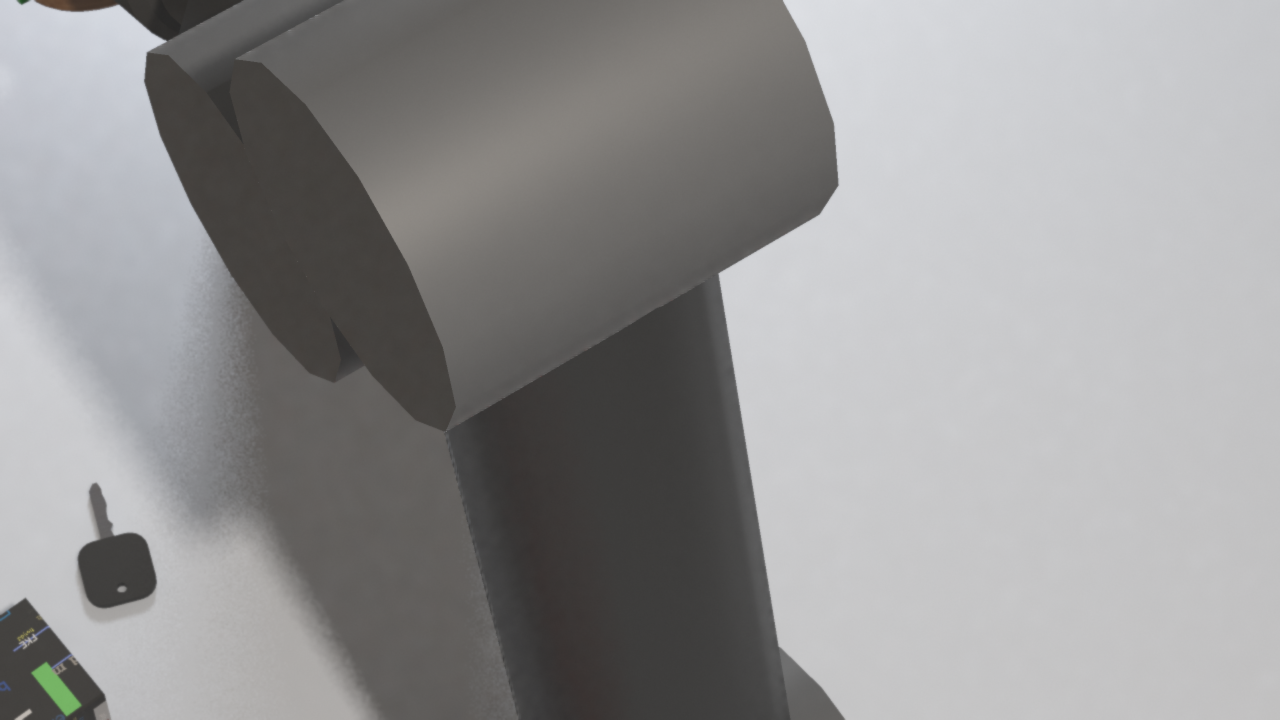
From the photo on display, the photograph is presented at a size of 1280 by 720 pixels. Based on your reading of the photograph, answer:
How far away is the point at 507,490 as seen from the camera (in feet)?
3.321

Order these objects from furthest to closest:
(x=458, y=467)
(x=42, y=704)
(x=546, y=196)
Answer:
1. (x=42, y=704)
2. (x=458, y=467)
3. (x=546, y=196)

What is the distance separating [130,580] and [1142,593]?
38.9 centimetres

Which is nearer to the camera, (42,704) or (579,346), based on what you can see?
(579,346)

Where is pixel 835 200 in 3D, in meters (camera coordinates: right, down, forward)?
(0.079, -0.065, 1.509)

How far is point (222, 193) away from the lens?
106.7cm

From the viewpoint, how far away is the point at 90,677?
1.368 meters

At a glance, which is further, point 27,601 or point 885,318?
point 885,318

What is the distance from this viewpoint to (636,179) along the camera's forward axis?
2.998 feet

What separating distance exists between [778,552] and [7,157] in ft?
1.164

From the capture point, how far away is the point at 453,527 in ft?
4.713

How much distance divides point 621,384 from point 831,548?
47.4 centimetres

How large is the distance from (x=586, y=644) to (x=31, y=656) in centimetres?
37.8

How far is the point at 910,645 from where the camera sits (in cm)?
141.9

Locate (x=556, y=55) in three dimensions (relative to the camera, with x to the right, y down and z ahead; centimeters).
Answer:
(-2.0, -7.4, 90.8)

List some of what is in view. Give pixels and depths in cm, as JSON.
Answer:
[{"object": "key", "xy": [115, 562], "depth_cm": 142.2}]

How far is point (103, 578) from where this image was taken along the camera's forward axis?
1419mm

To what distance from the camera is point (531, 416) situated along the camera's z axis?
98.0cm
